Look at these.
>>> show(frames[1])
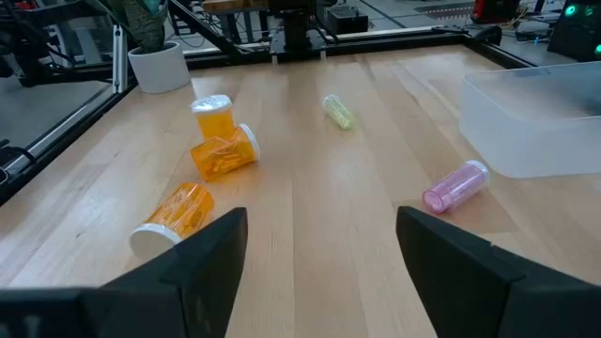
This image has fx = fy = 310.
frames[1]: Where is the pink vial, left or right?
right
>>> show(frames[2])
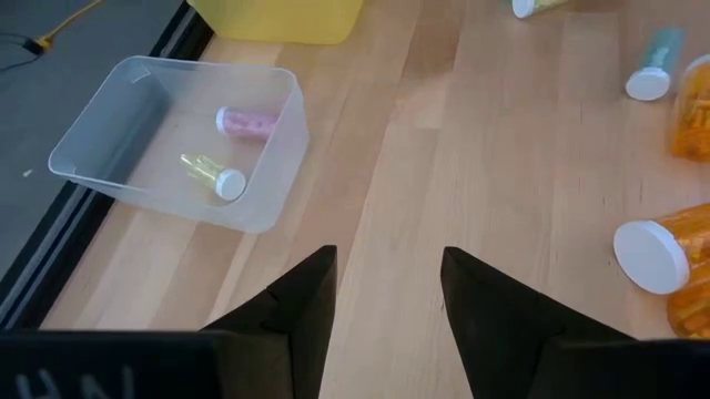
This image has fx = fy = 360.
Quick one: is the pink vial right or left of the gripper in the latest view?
left
